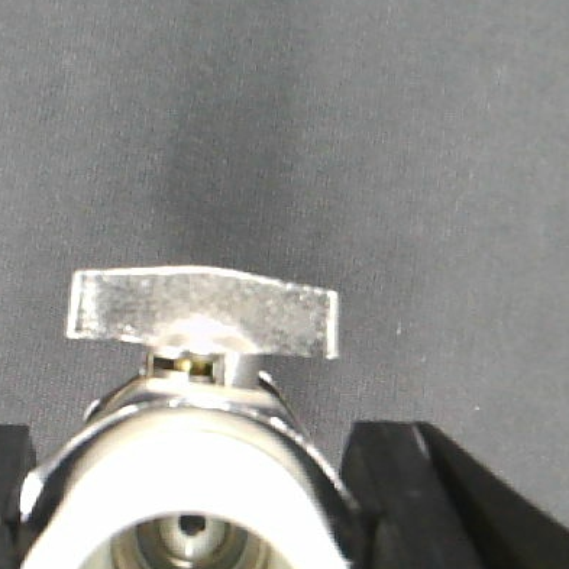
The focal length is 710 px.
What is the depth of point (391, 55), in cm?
34.4
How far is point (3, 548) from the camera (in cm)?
8.9
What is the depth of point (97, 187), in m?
0.334
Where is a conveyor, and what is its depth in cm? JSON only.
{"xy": [190, 103], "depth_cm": 34.0}
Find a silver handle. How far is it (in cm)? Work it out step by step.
Position in the image: (203, 313)
Opposite edges: (68, 312), (338, 312)
Size in the image = 338 - 68 = 270 px
Real size ~ 4.5 cm
Depth = focal length * real size / size in the image = 710 * 4.5 / 270 = 11.8 cm
